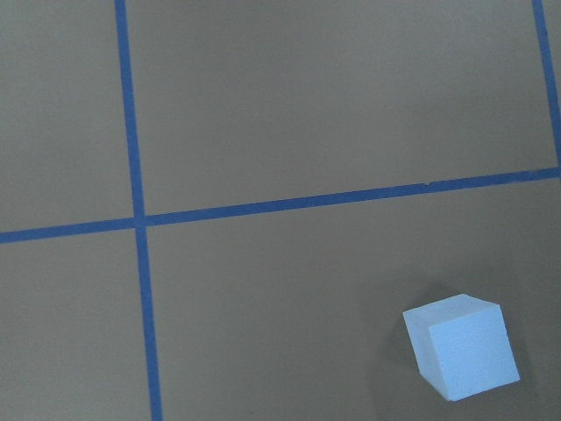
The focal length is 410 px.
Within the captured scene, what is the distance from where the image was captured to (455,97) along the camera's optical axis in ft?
1.182

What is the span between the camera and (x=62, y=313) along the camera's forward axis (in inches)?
13.54

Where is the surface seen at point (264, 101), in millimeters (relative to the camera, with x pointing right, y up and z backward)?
(-14, 97, -354)

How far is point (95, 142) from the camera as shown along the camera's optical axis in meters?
0.348

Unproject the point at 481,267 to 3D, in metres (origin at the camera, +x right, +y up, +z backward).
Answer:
(0.177, -0.049, -0.357)

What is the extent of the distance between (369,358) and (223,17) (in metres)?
0.321

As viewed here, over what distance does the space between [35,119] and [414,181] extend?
331mm

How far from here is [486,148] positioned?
36.0cm

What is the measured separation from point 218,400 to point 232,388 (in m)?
0.016

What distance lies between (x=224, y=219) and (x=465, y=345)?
0.209m

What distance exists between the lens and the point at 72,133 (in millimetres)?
347

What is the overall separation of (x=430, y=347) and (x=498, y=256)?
4.60 inches

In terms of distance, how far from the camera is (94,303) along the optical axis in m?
0.345

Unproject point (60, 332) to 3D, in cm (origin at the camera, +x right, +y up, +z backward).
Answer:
(-18.6, -10.2, -34.4)

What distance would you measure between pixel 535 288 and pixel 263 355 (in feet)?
0.807

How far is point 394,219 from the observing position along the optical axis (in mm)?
356

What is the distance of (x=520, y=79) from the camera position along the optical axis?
362mm

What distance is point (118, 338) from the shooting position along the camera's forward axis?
0.345 meters
